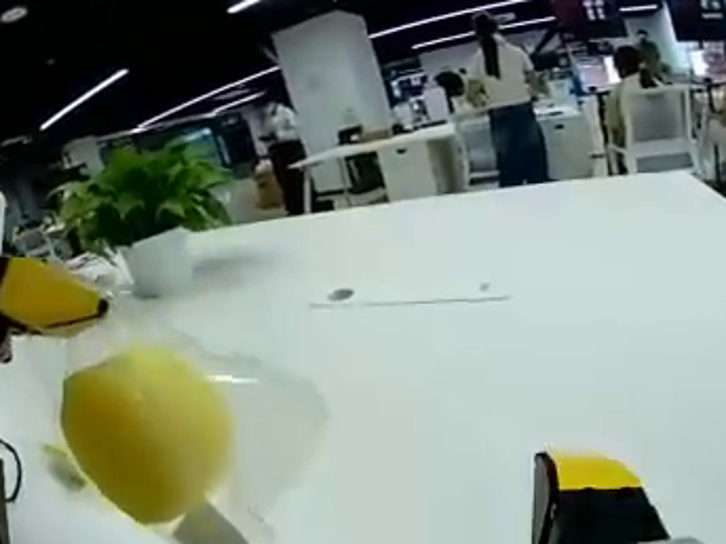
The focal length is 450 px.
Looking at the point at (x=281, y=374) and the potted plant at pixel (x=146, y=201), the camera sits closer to the point at (x=281, y=374).
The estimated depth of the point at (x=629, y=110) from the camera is 201.3 cm.
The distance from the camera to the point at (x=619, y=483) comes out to 8.3 cm.
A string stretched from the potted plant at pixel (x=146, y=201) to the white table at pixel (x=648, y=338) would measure 85.0 cm.
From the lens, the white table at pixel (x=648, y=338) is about 37.5 cm away.
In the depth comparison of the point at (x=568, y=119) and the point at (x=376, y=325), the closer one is the point at (x=376, y=325).
